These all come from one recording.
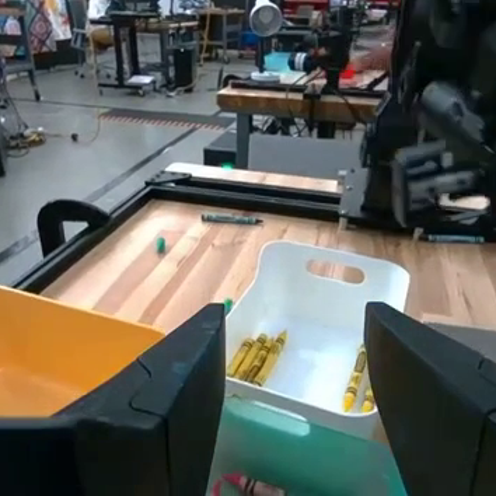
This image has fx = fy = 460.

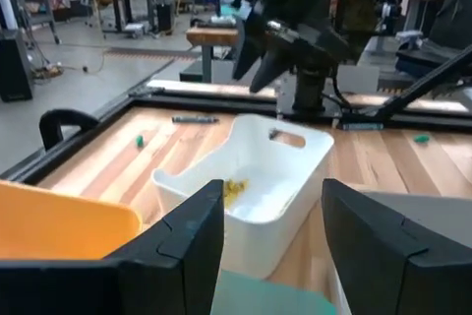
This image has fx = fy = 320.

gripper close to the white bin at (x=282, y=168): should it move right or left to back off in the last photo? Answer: left
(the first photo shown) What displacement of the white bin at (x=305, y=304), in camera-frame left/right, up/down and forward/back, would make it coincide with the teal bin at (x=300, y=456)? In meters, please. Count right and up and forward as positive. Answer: (-0.022, -0.075, -0.179)
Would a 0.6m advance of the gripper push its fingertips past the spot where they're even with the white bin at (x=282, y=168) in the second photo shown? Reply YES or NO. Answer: YES
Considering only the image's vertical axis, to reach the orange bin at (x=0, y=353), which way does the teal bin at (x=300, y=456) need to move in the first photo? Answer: up
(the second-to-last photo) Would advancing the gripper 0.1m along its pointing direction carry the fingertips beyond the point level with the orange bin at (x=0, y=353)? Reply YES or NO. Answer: NO
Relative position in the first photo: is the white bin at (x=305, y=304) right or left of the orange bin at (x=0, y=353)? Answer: right
